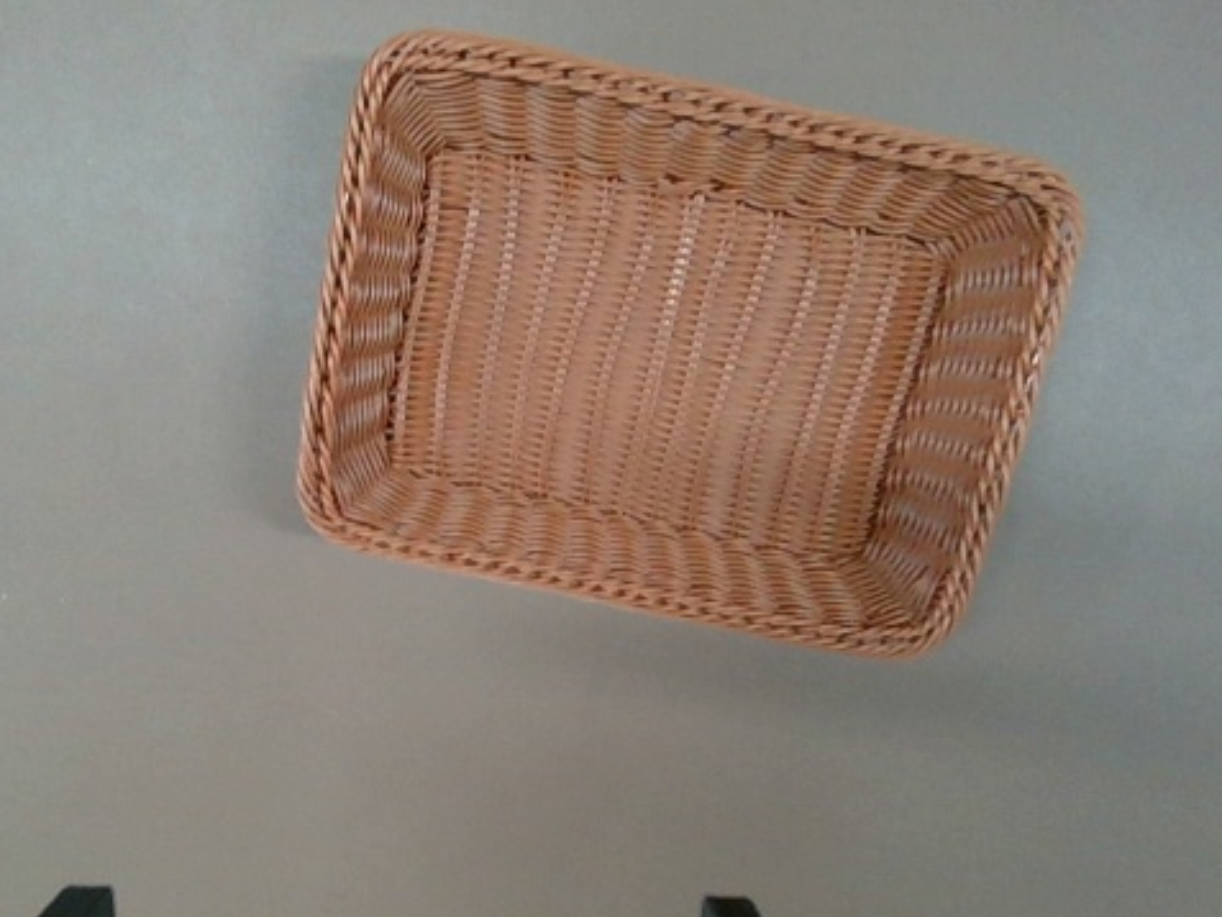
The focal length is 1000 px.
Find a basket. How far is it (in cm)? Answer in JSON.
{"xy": [677, 347], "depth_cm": 53.2}
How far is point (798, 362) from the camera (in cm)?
53.1
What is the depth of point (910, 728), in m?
0.584
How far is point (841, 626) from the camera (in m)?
0.509
